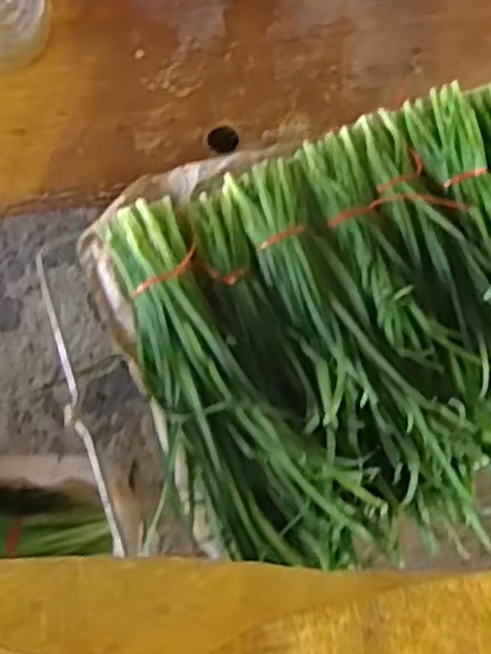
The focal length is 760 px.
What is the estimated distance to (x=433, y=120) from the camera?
0.927 meters

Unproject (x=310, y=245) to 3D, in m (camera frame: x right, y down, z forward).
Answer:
(0.081, -0.100, 0.924)

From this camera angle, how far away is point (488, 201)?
0.889 meters

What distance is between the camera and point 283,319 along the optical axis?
35.81 inches

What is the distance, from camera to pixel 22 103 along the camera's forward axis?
1444mm

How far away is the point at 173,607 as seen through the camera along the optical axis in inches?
15.93

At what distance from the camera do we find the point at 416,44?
140.2 cm

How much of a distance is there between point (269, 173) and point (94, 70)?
0.673m

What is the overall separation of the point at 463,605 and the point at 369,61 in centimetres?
129.4

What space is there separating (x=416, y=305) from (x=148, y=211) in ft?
1.140

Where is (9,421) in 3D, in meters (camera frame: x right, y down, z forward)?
(-0.377, 0.146, 1.323)

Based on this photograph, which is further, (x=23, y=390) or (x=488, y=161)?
(x=23, y=390)

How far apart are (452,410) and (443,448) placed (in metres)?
0.055

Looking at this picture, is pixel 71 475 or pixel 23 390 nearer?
pixel 71 475

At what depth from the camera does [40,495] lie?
0.982 metres

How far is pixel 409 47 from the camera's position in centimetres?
140.4

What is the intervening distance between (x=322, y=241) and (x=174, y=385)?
24.4 centimetres

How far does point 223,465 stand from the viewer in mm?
862

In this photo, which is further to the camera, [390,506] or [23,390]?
[23,390]

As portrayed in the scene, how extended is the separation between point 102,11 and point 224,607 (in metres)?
1.382

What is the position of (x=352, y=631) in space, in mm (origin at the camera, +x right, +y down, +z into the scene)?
(41, 111, 293)
